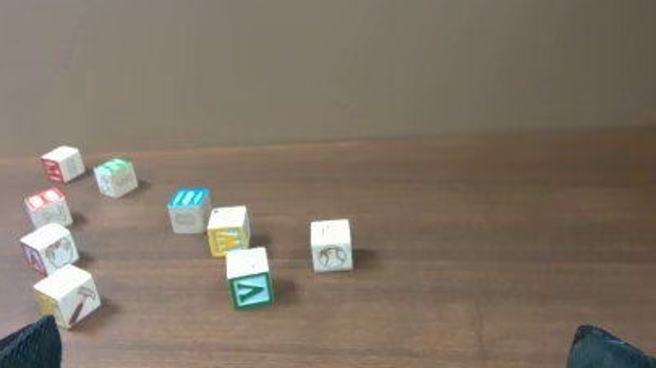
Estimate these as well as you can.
Prompt: An instruction says 'move ___ from the small wooden cube located at x=65, y=290 to reach the green-faced cube located at x=248, y=274' in the camera's view. Which word would make it wrong, left or right?
A: right B: left
Response: B

Prompt: In standard pixel coordinates, does the small wooden cube located at x=65, y=290 have a smaller x-coordinate than the green-faced cube located at x=248, y=274?
A: yes B: no
Response: A

